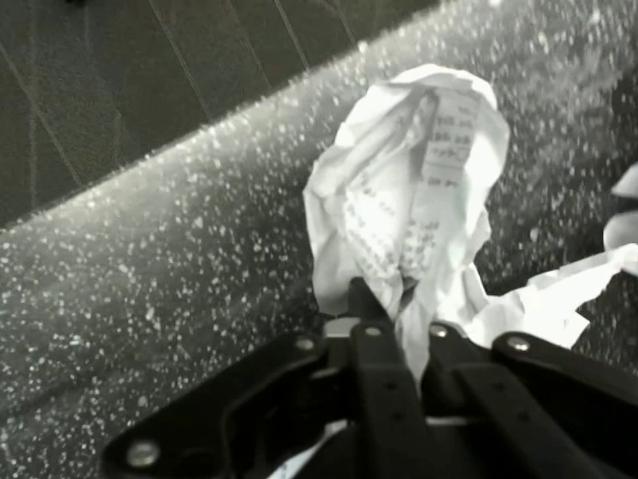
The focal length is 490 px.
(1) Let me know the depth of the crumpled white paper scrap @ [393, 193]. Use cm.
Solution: 15 cm
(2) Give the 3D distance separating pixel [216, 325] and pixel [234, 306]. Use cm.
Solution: 1 cm
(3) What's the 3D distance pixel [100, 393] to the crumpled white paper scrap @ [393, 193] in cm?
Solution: 15 cm
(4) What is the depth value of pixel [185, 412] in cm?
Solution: 9 cm
